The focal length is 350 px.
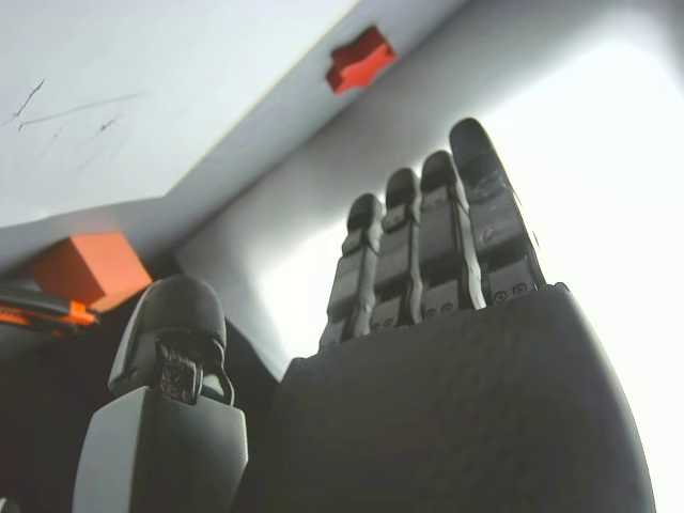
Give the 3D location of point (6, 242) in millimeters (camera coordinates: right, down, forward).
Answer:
(-274, -24, 262)

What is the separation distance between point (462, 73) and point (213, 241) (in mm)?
415

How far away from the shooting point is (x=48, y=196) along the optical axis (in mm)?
229

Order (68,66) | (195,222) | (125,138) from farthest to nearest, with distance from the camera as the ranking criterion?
(195,222) → (125,138) → (68,66)

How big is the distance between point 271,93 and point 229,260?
1.078 feet

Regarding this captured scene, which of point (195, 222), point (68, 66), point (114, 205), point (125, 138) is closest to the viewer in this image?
point (68, 66)

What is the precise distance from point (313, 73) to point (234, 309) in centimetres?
40.8

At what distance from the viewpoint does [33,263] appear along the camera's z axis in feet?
1.074

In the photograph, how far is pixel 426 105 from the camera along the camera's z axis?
0.370m

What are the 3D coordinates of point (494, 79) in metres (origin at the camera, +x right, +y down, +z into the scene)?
(0.124, -0.186, 0.338)

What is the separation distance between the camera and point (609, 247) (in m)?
0.361

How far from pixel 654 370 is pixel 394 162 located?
14.54 inches

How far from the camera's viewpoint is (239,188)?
469 mm

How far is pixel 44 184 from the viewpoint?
21.4 cm

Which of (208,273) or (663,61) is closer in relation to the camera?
(663,61)

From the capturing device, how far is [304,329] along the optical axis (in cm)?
54.3

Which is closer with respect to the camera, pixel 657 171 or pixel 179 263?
pixel 657 171

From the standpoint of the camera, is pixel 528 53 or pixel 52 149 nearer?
pixel 52 149

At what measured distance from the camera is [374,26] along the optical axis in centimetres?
26.9

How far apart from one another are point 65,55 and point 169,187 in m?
0.197

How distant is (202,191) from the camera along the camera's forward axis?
396 mm

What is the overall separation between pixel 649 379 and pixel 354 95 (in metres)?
0.456

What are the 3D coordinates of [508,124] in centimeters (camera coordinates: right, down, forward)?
(14.2, -14.8, 35.1)
